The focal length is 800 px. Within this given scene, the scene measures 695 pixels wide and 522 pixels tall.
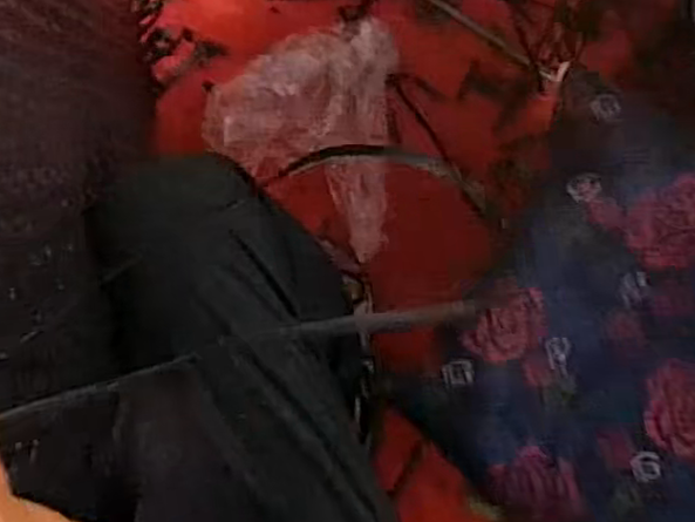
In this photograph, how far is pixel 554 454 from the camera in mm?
572

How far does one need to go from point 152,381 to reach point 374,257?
17.75 inches

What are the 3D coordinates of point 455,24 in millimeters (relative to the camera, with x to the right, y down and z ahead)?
(122, -270, 878)

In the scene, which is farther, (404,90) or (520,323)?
(404,90)

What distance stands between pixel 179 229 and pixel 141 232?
0.023 meters

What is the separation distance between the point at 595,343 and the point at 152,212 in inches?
12.76

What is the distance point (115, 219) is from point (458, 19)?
1.823 ft

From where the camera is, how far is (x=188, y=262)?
440 mm

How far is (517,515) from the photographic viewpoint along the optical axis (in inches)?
22.57

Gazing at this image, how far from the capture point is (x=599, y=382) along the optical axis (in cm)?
57.8

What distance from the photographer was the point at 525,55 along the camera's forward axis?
88.0cm

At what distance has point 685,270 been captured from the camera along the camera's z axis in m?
0.601

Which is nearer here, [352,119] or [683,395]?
[683,395]

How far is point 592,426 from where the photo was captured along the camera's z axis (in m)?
0.575

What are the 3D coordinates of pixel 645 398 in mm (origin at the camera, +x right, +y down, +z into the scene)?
(205, 90, 579)

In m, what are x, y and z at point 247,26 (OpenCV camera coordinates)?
(-0.115, -0.271, 0.887)

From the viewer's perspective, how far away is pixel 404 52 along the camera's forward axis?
88.9 cm

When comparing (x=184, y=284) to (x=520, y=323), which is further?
(x=520, y=323)

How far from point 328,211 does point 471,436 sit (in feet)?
1.227

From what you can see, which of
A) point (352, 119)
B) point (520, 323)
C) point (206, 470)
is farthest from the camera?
point (352, 119)

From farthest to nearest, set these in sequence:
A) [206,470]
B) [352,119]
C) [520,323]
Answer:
[352,119] > [520,323] > [206,470]

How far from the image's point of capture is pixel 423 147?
2.964ft

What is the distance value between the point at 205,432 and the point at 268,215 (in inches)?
5.53
